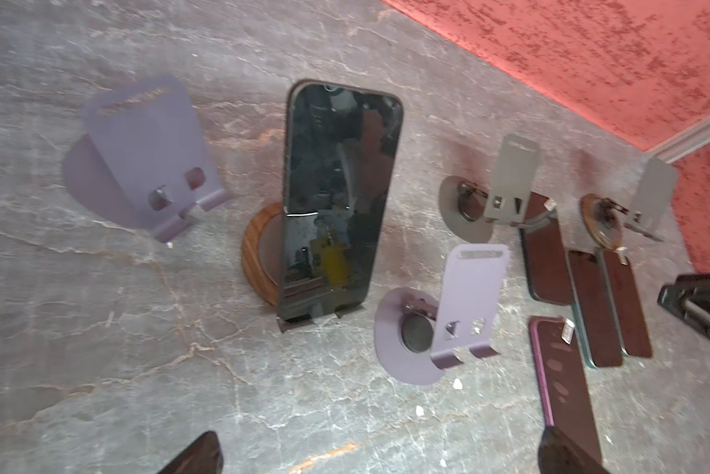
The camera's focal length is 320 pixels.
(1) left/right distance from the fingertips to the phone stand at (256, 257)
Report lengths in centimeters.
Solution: left 9.3cm
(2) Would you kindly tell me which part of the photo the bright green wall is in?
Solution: The wall isn't green but a pinkish red, and it is in the upper right of the photo.
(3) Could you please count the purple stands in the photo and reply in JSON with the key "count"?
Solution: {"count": 2}
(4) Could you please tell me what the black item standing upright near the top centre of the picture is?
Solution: A smartphone
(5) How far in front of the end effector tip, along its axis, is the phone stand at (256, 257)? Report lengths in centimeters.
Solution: 16.5cm
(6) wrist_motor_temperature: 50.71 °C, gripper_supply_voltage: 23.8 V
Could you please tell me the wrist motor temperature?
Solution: The wrist motor temperature is 50.71 °C.
